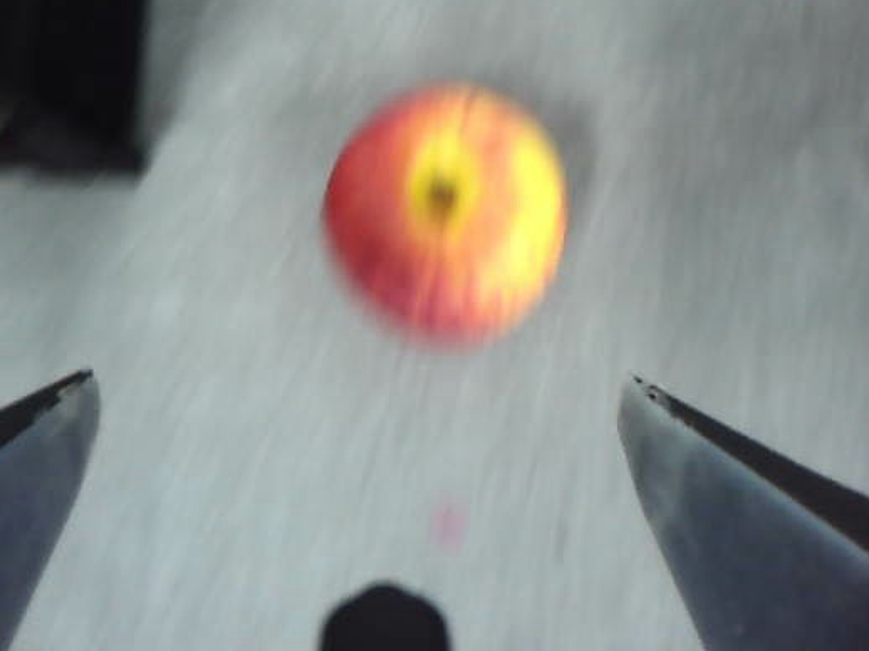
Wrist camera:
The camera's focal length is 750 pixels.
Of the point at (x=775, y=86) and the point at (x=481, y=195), the point at (x=775, y=86) is lower.
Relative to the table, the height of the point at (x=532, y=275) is 52 millimeters.
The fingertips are 131 millimeters off the table.
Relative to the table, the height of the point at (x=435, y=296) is 59 millimeters.
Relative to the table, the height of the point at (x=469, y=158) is 62 millimeters.
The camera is 266 millimeters above the table.
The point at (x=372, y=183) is 62 millimeters above the table.
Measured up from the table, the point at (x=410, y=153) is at 62 millimeters.
